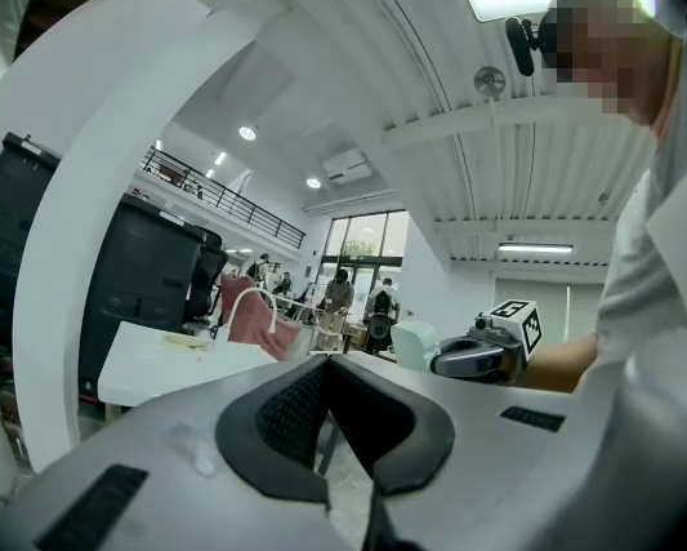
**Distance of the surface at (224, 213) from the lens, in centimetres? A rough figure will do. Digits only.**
553

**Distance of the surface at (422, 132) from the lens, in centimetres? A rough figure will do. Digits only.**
146

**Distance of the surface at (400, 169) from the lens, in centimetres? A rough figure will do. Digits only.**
203

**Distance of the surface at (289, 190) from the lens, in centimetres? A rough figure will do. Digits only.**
699

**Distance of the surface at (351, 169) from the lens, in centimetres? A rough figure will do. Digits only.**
561

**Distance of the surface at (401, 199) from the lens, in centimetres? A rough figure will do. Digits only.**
246

